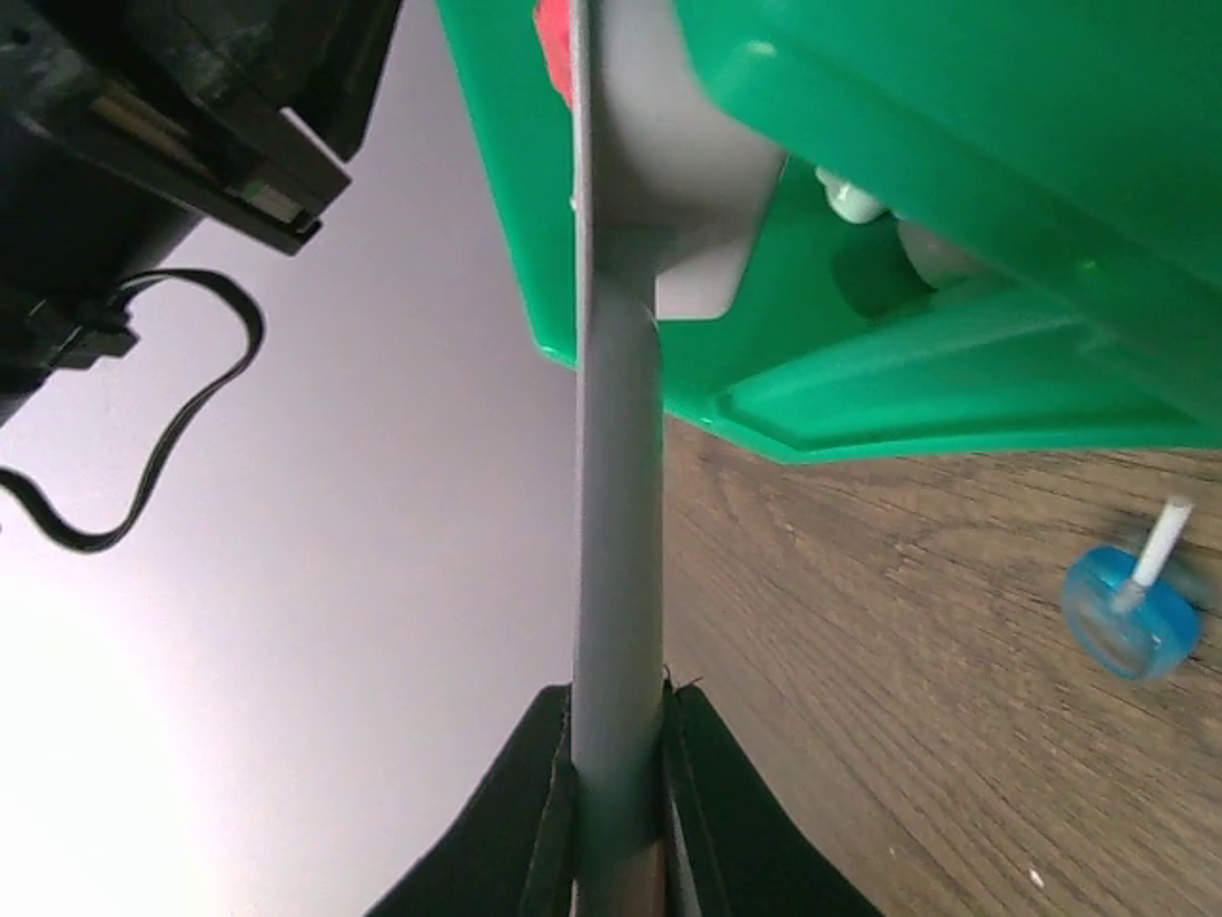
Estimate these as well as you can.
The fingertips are 9.4 cm off the table.
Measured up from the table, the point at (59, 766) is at 42.8 cm.
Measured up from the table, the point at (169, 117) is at 13.3 cm.
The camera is 10.5 cm above the table.
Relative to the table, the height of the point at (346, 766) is 25.0 cm.
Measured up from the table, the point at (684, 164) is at 7.0 cm.
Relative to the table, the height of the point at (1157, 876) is 0.0 cm.
